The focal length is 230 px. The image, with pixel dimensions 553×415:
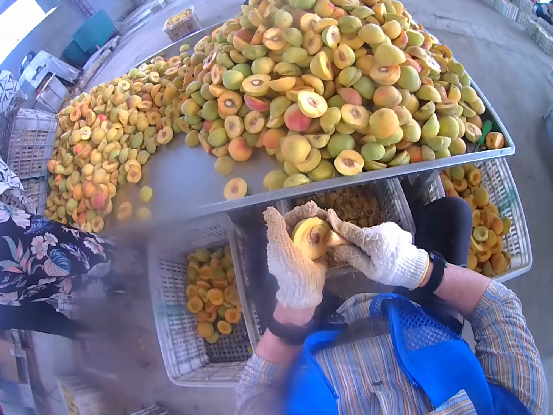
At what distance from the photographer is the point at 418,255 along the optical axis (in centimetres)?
28.7

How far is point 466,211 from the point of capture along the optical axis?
0.386 meters

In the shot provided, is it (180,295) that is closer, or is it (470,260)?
(470,260)

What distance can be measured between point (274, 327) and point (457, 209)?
44.2 centimetres

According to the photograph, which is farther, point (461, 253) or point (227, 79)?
point (227, 79)

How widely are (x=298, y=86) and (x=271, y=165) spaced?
23.1 centimetres

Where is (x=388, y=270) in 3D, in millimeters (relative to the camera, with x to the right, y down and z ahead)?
(149, 84, 277)

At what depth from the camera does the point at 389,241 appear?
284 millimetres

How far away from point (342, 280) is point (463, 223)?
1.686 ft

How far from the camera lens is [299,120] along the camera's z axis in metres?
0.471

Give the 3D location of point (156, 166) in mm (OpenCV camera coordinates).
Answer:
(-404, -136, 697)

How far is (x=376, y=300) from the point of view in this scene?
39.7 cm

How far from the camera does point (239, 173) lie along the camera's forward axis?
0.607 metres

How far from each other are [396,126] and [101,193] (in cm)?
91.9

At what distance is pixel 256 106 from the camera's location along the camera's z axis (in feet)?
1.675

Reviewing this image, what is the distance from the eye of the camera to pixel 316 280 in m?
0.301

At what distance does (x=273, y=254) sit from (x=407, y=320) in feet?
0.696

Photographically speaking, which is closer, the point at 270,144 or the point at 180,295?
the point at 270,144

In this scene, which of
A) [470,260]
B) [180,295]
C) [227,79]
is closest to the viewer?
[227,79]

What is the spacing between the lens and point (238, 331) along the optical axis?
82.9 cm

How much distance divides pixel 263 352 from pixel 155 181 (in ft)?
1.991

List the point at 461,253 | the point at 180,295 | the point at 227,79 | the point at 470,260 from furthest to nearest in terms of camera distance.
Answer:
the point at 180,295 > the point at 470,260 > the point at 227,79 > the point at 461,253

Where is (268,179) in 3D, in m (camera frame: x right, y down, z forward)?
(-0.018, -0.064, 0.534)
